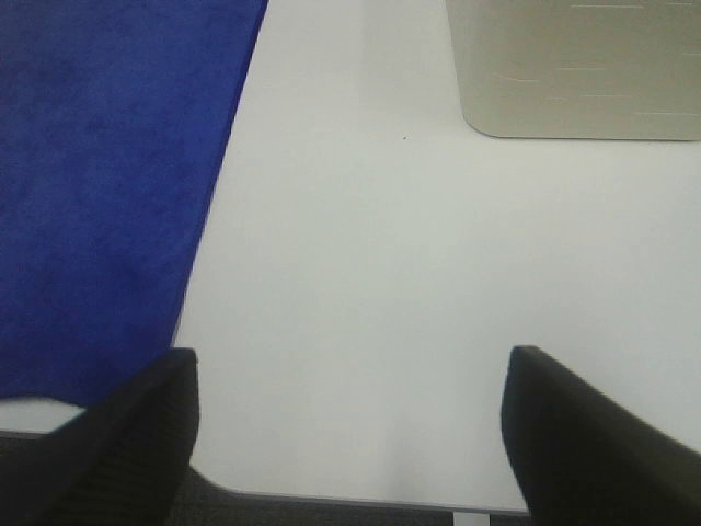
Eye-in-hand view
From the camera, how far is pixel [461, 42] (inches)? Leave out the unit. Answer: 18.2
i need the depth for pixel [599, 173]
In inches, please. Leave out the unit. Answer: 17.3
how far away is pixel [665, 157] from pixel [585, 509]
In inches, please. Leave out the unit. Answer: 17.4
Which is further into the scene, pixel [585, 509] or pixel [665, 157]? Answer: pixel [665, 157]
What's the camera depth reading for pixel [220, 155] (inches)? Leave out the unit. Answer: 17.3
